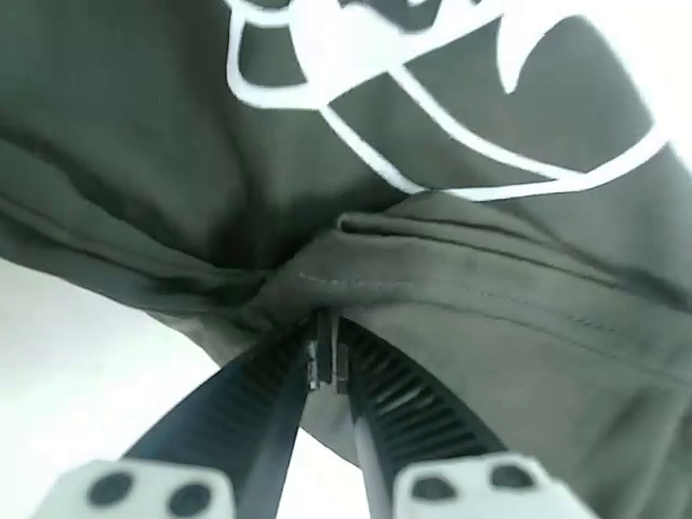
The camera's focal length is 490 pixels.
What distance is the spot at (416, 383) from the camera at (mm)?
103 millimetres.
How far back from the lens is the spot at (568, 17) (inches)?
4.7 inches.
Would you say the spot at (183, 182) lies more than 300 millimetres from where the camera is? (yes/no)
No.
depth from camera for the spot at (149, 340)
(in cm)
14.5 centimetres.
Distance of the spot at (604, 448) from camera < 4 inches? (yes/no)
No.
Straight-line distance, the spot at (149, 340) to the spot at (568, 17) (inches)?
5.6 inches.
